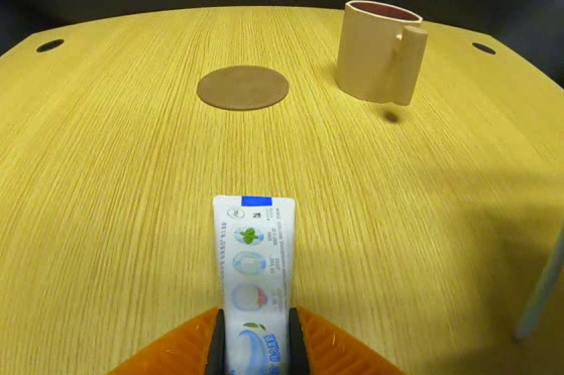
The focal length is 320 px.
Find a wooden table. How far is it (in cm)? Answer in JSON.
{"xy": [24, 219], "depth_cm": 19.0}
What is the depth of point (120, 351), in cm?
13.8
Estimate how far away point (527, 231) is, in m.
0.19
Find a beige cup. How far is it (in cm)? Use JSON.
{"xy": [377, 55], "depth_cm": 24.9}
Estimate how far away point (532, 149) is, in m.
0.25
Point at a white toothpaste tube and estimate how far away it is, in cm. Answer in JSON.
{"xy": [253, 269], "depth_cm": 13.8}
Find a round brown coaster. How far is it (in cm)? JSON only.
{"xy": [241, 87], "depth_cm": 30.0}
